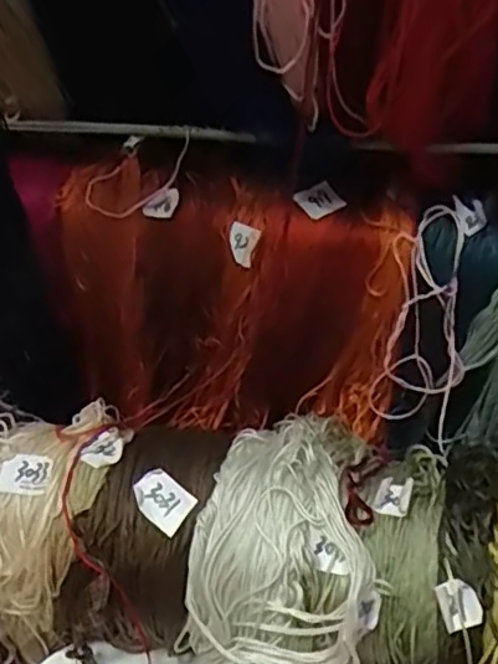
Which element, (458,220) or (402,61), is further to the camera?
(458,220)

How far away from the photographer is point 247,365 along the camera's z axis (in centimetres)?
43.6

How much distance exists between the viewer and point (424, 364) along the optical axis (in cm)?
41.0

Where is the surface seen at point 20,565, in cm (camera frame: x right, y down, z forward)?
(-10.4, 10.7, 31.2)

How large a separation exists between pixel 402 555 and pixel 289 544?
48 mm

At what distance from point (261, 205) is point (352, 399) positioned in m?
0.14

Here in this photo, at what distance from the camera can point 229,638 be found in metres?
0.29

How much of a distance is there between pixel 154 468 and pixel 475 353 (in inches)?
7.88

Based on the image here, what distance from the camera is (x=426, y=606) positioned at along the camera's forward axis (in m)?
0.28

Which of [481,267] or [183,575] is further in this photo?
[481,267]

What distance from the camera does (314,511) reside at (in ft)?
0.97

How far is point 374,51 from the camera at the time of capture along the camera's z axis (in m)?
0.33

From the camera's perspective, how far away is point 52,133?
1.409 feet

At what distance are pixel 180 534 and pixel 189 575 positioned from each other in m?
0.02

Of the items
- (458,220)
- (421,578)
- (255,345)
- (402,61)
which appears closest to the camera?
(421,578)

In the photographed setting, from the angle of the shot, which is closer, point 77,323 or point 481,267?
point 481,267

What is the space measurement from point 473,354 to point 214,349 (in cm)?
15.6

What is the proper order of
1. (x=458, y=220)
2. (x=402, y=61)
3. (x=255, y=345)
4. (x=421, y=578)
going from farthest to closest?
(x=255, y=345)
(x=458, y=220)
(x=402, y=61)
(x=421, y=578)

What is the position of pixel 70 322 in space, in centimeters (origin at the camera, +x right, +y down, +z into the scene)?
(-12.2, -0.6, 47.8)

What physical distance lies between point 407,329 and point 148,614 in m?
0.21

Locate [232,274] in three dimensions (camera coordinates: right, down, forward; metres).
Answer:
(-0.009, -0.033, 0.413)

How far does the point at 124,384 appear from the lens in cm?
46.9

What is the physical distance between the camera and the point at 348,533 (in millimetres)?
282
